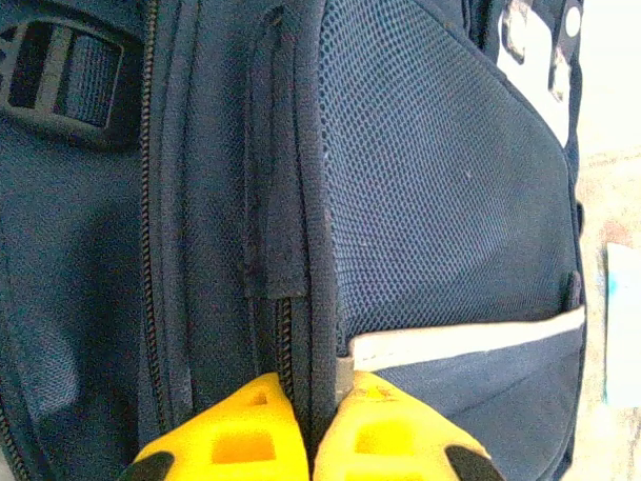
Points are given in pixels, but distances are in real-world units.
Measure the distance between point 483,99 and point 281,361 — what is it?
0.116 m

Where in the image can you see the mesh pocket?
(438,182)

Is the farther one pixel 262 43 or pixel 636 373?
pixel 636 373

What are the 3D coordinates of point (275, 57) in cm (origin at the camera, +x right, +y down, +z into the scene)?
(-1.0, -3.9, 8.7)

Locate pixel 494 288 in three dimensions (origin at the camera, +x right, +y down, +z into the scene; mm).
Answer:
(63, 18, 150)

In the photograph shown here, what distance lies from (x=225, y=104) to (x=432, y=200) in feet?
0.200

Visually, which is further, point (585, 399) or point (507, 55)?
point (585, 399)

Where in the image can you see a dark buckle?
(53, 72)

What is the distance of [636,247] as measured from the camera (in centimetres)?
52.9

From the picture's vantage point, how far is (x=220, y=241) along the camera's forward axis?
0.322ft

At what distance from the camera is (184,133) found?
98 mm

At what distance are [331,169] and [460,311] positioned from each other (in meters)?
0.070

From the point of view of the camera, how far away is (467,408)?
0.474 feet

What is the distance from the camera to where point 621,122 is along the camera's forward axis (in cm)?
53.6

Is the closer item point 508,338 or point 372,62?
point 372,62

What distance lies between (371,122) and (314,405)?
63 millimetres

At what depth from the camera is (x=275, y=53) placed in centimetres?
8.8

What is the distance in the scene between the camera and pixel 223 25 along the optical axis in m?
0.098

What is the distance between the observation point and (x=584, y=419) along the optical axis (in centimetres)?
40.7
